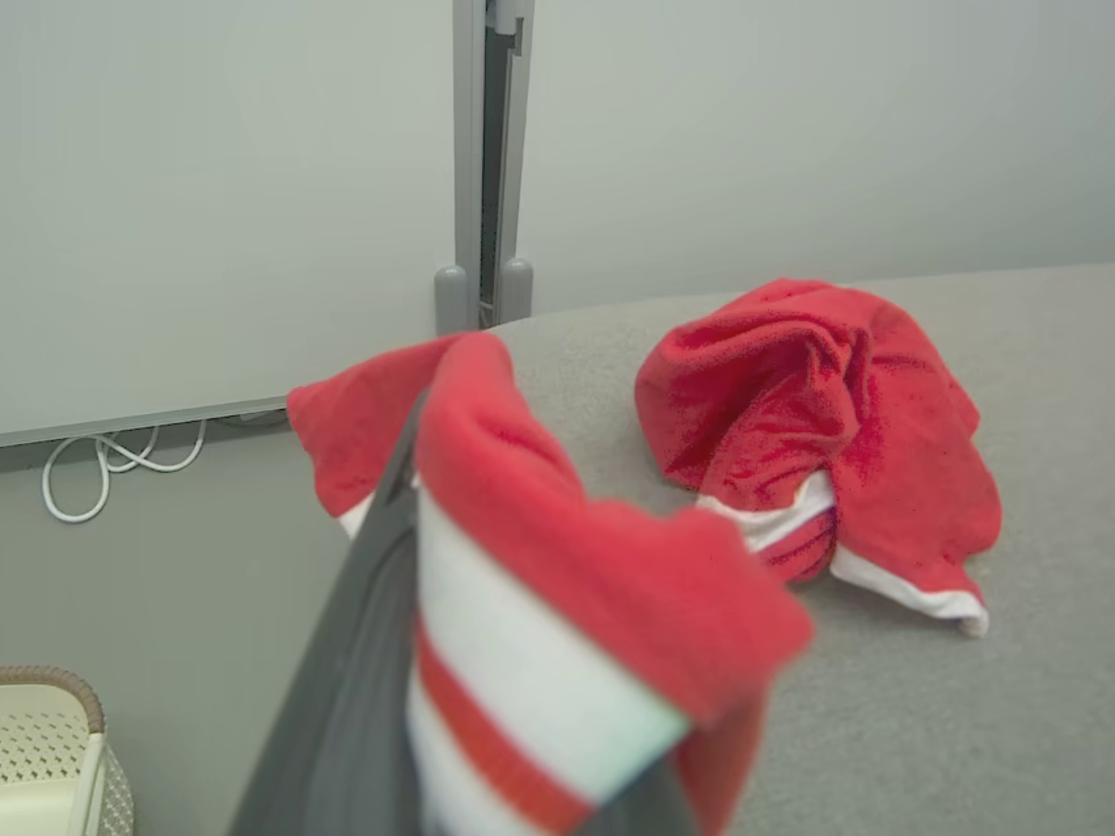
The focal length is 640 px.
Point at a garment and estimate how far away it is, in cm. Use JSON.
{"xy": [805, 405], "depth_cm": 24.4}
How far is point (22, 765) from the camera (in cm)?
49.5
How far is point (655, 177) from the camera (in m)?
0.727
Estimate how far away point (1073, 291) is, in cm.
47.7
